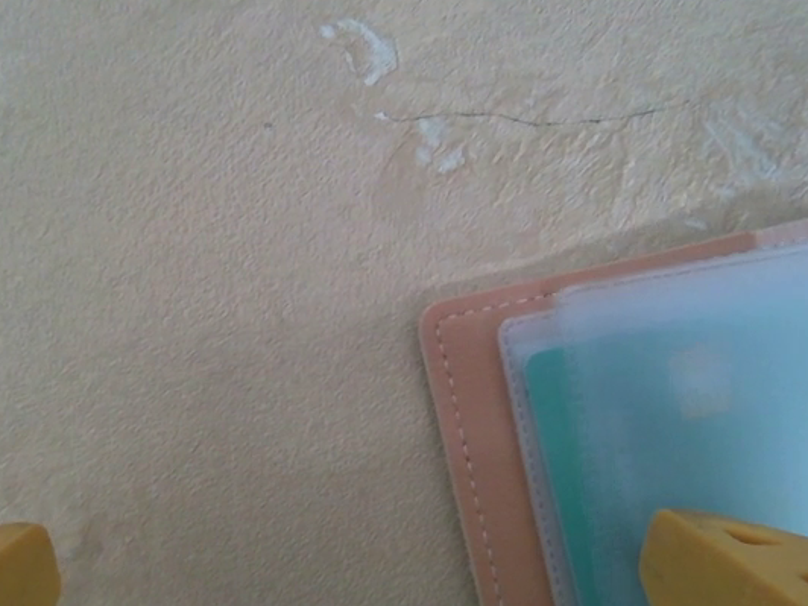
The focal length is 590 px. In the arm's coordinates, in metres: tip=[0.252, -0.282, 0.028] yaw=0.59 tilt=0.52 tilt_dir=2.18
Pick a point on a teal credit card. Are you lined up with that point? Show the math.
Teal credit card: at (699, 412)
Going straight down, the gripper lands at: (342, 521)
Error right in the image: about 0.057 m
Error up in the image: about 0.021 m
Image right, in the arm's axes = (cos(yaw), sin(yaw)) = (cos(0.59), sin(0.59)) = (0.831, 0.556)
Image up, in the arm's axes = (-sin(yaw), cos(yaw)) = (-0.556, 0.831)
Move = error right * image right + error up * image up = 0.057 * (0.831, 0.556) + 0.021 * (-0.556, 0.831) = (0.036, 0.049) m
New position = tip + move = (0.252, -0.282) + (0.036, 0.049) = (0.288, -0.233) m
Length of the move = sqrt(0.036^2 + 0.049^2) = 0.061 m
Lined up (within 0.02 m)? 0.061 >= 0.02, so no
